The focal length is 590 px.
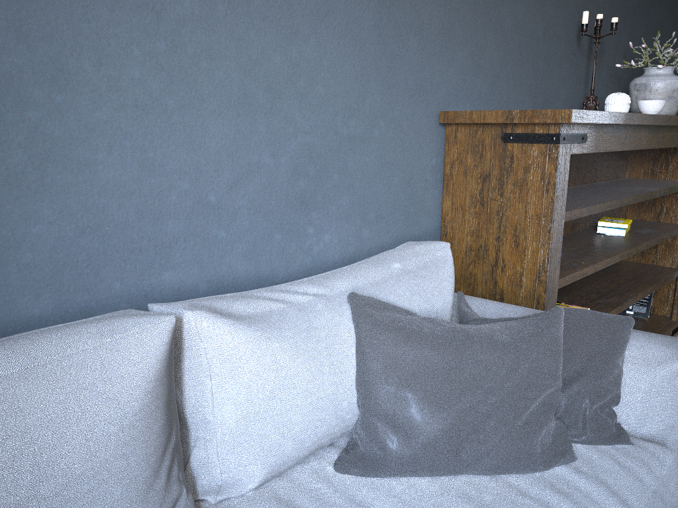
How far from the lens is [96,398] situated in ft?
2.90

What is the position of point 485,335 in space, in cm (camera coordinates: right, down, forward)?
(31, 15, 125)

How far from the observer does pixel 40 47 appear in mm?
1071

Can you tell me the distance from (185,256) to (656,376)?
1.15 meters

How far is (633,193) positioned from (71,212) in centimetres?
226

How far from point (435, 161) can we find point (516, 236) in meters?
0.38

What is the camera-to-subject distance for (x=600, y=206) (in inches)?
85.5

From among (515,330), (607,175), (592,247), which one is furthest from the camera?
(607,175)

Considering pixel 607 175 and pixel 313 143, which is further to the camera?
pixel 607 175

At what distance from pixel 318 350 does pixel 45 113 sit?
686 mm

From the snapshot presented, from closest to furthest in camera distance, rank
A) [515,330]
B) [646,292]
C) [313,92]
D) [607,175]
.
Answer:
[515,330] → [313,92] → [646,292] → [607,175]

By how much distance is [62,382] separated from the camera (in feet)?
2.85

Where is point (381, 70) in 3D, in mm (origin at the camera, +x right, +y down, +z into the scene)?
(126, -577, 1755)

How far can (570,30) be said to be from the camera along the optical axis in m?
2.63

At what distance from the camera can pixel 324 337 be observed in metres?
1.21

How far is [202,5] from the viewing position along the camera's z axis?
4.25ft

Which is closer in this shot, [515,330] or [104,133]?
[104,133]

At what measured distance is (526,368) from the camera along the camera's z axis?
1.21 metres

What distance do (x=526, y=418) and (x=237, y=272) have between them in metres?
0.76

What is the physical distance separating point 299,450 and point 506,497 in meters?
0.41

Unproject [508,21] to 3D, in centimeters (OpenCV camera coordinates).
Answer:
(65, -92, 224)

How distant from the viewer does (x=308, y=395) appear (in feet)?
3.78

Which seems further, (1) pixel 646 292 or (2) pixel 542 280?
(1) pixel 646 292
